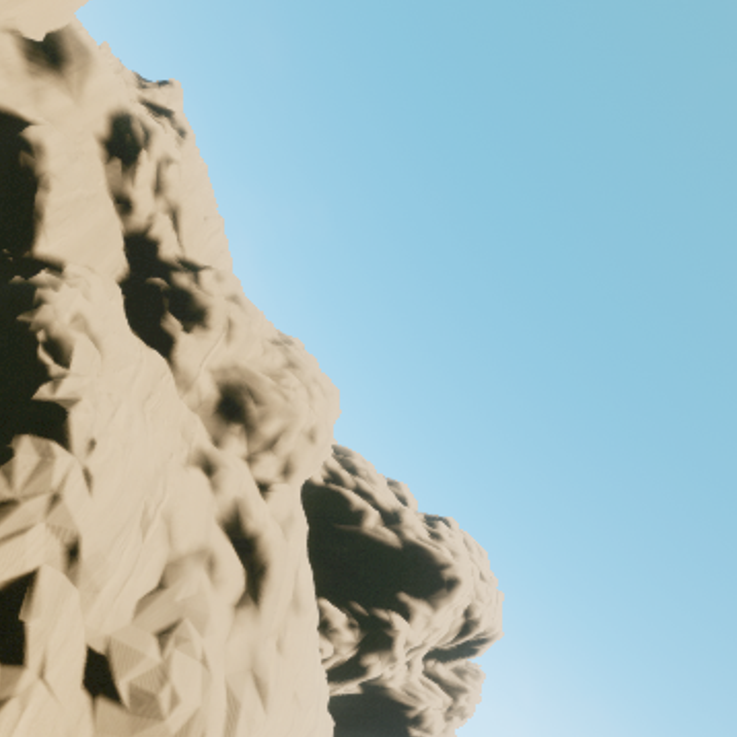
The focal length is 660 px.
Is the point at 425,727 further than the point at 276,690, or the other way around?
the point at 425,727

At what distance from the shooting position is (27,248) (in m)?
24.0

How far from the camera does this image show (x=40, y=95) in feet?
95.5

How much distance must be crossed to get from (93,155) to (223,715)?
25.5 m

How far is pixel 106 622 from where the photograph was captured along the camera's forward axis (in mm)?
16101

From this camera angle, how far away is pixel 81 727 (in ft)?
46.5

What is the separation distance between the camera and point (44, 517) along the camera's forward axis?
50.9 ft

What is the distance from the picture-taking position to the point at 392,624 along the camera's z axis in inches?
1572

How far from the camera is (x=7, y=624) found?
13934mm

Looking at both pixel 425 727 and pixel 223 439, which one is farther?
pixel 425 727

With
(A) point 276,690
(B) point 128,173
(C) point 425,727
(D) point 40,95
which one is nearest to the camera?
(A) point 276,690

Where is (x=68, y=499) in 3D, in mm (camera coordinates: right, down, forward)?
(-7974, 3434, 16119)

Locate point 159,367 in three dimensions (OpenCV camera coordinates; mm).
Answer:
(-8530, 5, 25825)

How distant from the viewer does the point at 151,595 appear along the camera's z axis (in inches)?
713

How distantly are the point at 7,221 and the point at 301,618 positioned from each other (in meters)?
18.6

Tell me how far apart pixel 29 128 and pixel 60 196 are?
2978 millimetres

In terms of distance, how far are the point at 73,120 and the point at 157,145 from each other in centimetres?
443

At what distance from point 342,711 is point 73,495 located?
122 feet

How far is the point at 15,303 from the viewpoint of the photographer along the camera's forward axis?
813 inches

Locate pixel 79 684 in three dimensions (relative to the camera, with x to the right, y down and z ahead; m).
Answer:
(-7.33, 7.98, 14.75)

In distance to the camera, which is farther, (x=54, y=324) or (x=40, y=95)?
(x=40, y=95)

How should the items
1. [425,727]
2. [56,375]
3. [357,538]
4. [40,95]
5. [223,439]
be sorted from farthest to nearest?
[425,727], [357,538], [40,95], [223,439], [56,375]

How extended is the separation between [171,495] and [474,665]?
45985 mm
